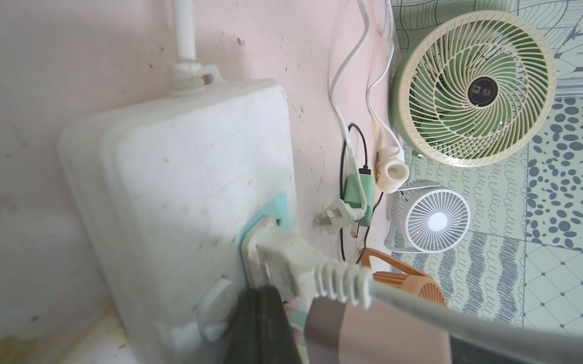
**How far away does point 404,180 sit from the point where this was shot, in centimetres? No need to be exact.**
About 40 centimetres

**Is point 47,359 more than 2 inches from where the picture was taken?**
Yes

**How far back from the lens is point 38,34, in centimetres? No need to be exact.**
About 5 centimetres

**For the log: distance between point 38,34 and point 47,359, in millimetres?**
About 83 millimetres

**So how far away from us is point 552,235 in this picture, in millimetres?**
About 663 millimetres

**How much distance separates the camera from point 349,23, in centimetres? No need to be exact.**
About 26 centimetres

